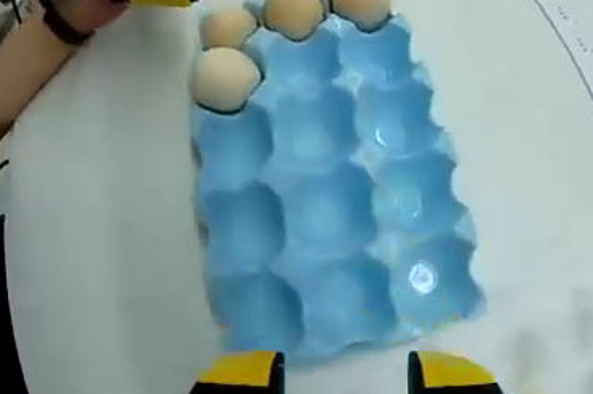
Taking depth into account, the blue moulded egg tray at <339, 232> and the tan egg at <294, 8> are 0.15 meters apart.
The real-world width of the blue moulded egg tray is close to 0.15 meters.
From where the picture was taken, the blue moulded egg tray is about 0.18 meters away.
